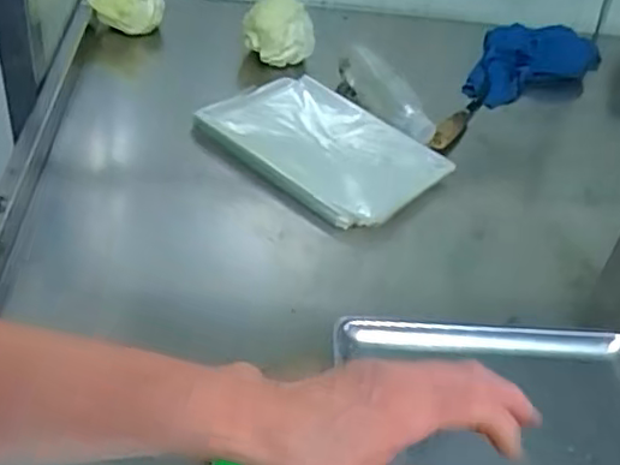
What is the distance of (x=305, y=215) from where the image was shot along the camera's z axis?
2.687 ft

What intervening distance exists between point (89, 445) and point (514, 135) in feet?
2.83

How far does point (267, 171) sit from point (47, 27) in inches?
15.54

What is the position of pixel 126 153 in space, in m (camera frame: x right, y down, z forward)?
(-0.338, -0.146, 1.341)

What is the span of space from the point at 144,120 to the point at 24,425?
0.97m

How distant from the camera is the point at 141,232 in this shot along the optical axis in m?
1.40

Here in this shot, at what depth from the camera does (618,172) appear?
3.962ft

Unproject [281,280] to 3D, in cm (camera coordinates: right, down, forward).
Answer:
(-5.4, 9.0, 139.0)

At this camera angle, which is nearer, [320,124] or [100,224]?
[320,124]

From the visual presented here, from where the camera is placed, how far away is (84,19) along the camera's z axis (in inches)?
39.76

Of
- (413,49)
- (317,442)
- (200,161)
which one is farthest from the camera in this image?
(200,161)

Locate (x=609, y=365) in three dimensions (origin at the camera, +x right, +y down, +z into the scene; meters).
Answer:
(0.225, 0.100, 0.560)

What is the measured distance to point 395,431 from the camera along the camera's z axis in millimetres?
368

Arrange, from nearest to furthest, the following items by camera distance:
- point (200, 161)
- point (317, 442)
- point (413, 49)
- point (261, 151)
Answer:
1. point (317, 442)
2. point (261, 151)
3. point (413, 49)
4. point (200, 161)

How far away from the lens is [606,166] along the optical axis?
47.15 inches

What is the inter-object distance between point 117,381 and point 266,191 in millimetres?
488

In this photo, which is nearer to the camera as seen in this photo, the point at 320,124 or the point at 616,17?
the point at 320,124

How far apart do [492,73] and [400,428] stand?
0.79 m

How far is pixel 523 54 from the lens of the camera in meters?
1.07

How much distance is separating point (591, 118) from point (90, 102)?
2.788 ft

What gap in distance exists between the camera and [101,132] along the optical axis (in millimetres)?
1329

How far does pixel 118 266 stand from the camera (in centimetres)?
141.9

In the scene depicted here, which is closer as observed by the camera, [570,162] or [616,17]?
[570,162]
